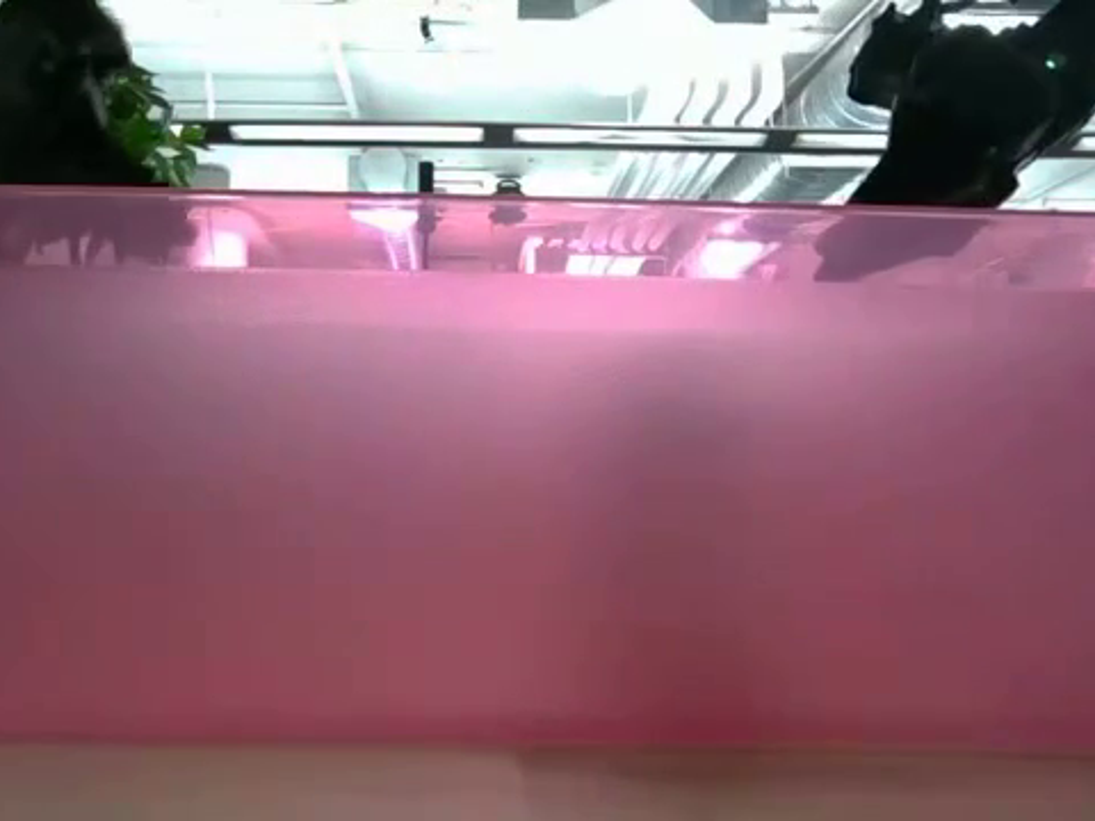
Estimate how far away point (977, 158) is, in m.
0.347
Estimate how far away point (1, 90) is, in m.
0.327
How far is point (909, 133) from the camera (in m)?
0.371
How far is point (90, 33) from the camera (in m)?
0.401
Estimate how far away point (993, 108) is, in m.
0.322
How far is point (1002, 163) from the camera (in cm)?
34.1
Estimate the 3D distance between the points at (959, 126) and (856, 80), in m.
0.100
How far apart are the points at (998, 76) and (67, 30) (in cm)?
45.3
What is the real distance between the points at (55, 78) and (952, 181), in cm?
43.8
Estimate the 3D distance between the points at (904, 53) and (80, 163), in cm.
43.7
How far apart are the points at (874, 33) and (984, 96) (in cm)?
10.5
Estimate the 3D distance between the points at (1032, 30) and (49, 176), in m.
0.501
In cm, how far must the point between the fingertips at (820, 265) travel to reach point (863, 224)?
4.4
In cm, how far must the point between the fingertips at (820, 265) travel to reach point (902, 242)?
5.9
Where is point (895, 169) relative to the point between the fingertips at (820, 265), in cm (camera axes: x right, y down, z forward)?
1.5, -3.9, -5.0
